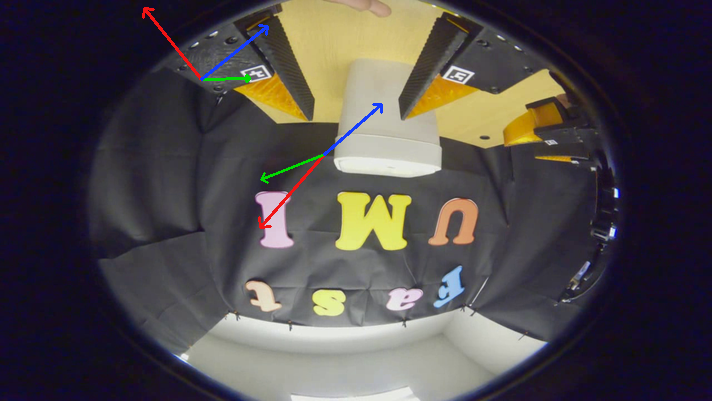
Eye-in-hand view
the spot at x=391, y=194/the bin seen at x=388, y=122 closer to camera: the bin seen at x=388, y=122
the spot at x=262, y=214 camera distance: 0.712m
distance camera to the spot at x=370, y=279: 0.837m
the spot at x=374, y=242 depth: 0.813m
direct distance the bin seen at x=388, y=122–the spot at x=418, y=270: 0.904m
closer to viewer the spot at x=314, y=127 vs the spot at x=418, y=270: the spot at x=314, y=127
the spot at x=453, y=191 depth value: 0.812m
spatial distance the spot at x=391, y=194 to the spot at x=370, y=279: 0.514m
